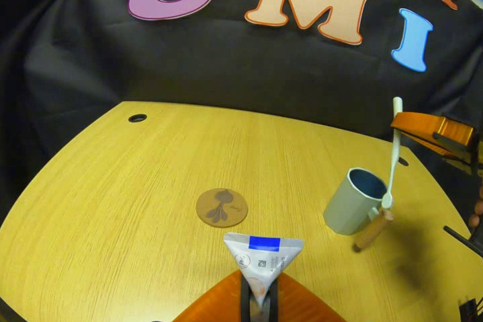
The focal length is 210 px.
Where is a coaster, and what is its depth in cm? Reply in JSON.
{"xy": [223, 208], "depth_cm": 34.7}
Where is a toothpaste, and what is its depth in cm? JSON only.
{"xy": [265, 255], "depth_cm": 12.8}
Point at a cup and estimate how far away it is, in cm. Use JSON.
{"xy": [351, 211], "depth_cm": 31.1}
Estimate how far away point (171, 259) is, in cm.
25.9
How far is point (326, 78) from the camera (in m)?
0.56
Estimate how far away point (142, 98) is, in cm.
55.8
